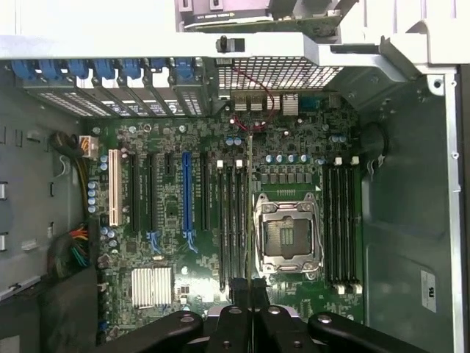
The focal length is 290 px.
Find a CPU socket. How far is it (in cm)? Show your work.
Position in the image: (289, 248)
Endpoints: (287, 201), (290, 272)
Span in pixels = sqrt((290 - 287)^2 + (272 - 201)^2) = 71 px
True span ≈ 8.2 cm
Depth = focal length * true span / span in pixels = 290 * 8.2 / 71 = 33.5 cm
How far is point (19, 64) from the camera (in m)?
0.211
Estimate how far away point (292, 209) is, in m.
0.338
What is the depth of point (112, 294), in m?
0.333
